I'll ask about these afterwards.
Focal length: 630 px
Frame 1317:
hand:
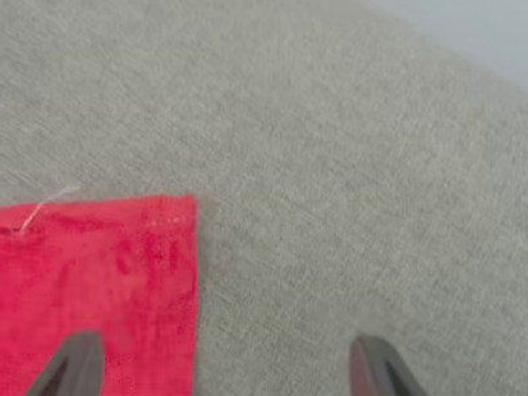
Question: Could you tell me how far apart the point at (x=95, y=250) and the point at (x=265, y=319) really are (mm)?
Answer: 65 mm

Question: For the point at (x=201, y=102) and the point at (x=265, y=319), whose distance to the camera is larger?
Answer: the point at (x=201, y=102)

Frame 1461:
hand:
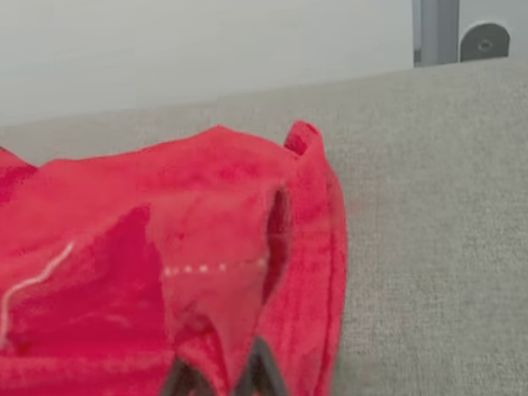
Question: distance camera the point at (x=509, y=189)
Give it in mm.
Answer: 305 mm

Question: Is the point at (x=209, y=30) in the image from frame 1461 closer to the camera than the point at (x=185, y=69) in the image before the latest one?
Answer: nope

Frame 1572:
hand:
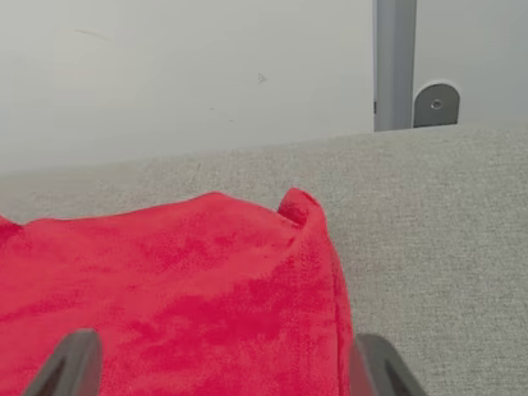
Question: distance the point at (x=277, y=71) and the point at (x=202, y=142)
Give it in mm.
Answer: 108 mm

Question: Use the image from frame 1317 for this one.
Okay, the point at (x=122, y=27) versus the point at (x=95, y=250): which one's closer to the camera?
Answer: the point at (x=95, y=250)

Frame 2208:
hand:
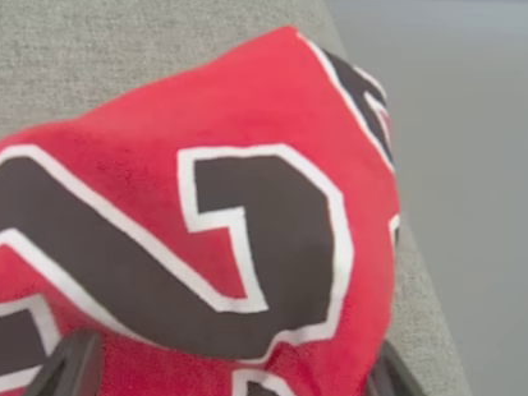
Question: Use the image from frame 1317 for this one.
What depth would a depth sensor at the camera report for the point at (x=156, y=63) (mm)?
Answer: 265 mm

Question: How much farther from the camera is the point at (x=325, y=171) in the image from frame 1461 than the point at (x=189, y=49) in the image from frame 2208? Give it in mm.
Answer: 54 mm

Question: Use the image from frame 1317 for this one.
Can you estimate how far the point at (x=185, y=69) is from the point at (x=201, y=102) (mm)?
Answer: 18 mm

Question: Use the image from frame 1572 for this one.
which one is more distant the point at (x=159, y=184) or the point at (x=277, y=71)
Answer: the point at (x=277, y=71)

